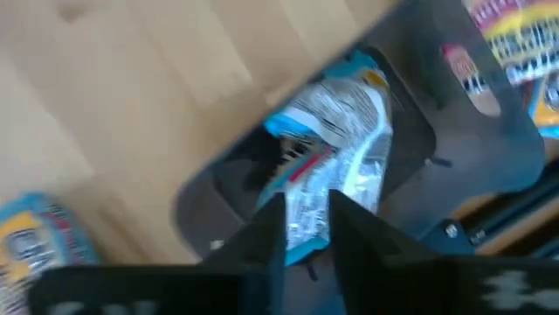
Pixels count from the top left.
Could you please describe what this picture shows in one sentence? A blurry close-up shows a dark tray on a light wooden surface with a crumpled white and light blue packet inside it, more colourful packets around it, and dark gripper parts at the bottom edge.
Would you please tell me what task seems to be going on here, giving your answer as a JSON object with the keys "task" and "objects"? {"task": "apparently placing packets into a dark tray or picking them out of it", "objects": ["colourful packets", "dark tray"]}
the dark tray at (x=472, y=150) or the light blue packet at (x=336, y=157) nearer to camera light blue packet
